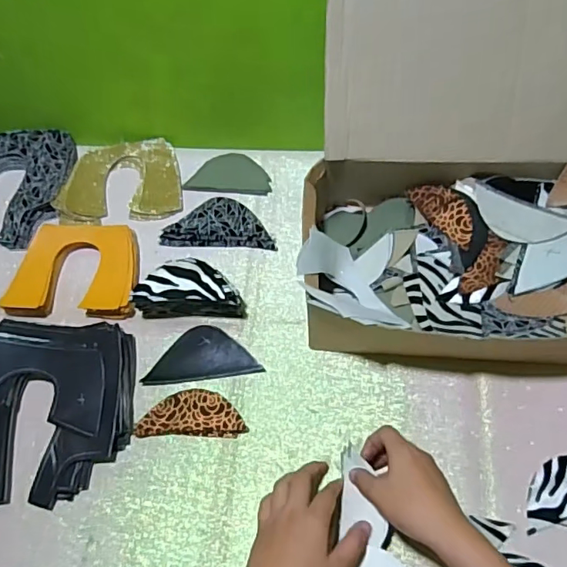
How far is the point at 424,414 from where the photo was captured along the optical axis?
1.790 ft

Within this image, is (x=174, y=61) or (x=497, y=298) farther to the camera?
(x=174, y=61)

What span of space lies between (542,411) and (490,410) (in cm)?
5.1

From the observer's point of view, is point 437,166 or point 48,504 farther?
point 437,166

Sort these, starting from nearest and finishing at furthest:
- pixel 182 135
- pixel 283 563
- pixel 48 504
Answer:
1. pixel 283 563
2. pixel 48 504
3. pixel 182 135

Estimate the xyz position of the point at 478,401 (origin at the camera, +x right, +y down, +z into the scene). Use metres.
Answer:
(0.206, 0.125, 0.547)

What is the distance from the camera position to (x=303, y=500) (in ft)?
1.500

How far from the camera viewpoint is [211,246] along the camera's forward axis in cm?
66.6

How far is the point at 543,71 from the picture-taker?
53.1cm

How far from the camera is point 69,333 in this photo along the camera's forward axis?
1.932ft

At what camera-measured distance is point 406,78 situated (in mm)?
554

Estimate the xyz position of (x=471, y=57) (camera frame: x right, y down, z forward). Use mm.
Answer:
(195, -234, 539)

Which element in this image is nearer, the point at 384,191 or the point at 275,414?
the point at 275,414

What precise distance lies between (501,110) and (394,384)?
313 millimetres

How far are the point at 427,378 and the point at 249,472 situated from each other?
21.5cm

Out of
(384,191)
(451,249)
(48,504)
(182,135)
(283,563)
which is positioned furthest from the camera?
(182,135)

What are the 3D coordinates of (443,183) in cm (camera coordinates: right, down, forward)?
(18.6, -11.6, 60.3)

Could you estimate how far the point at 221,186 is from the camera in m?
0.714

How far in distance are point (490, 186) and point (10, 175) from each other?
2.107 ft

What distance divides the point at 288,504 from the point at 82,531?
0.701ft

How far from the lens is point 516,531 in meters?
0.480

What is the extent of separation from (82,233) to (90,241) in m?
0.015

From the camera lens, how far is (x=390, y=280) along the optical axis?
1.887 feet
